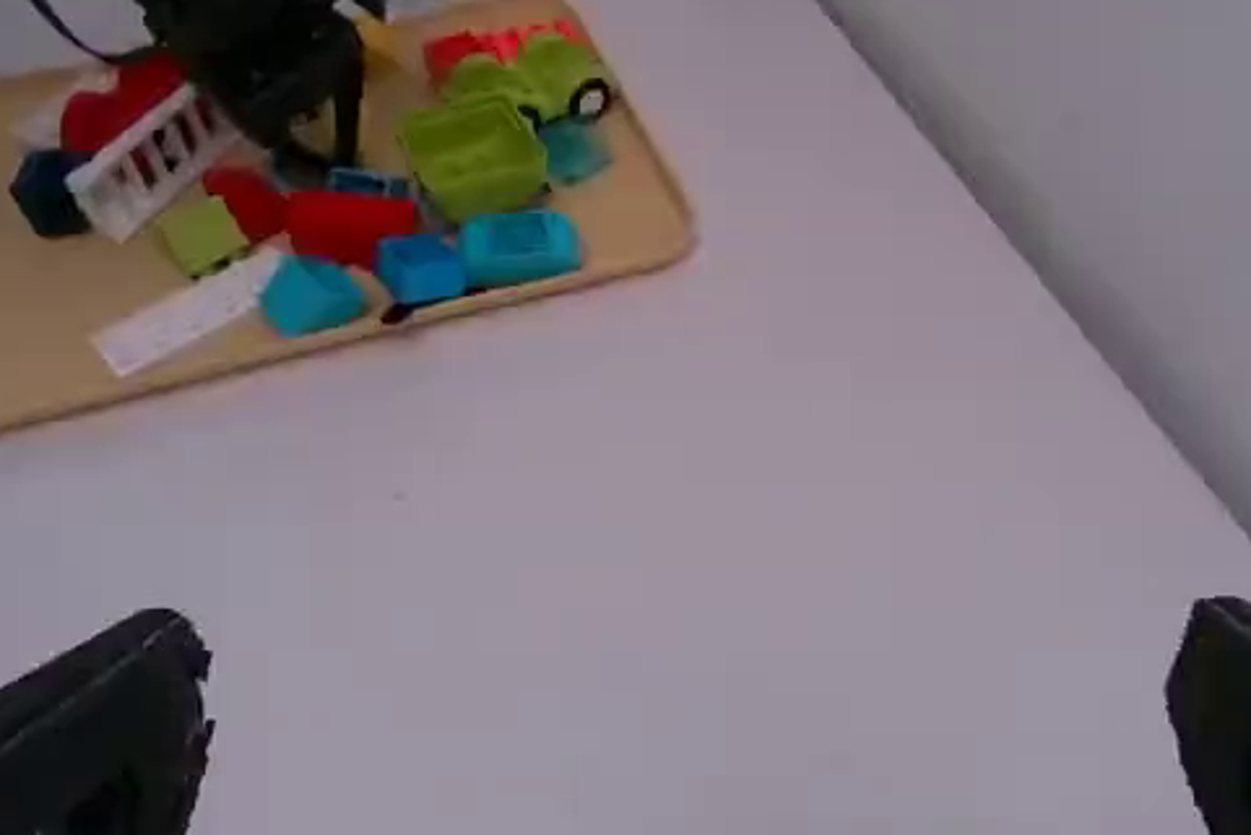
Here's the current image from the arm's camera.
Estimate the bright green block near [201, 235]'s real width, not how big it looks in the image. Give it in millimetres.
34

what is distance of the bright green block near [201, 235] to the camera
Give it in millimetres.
500

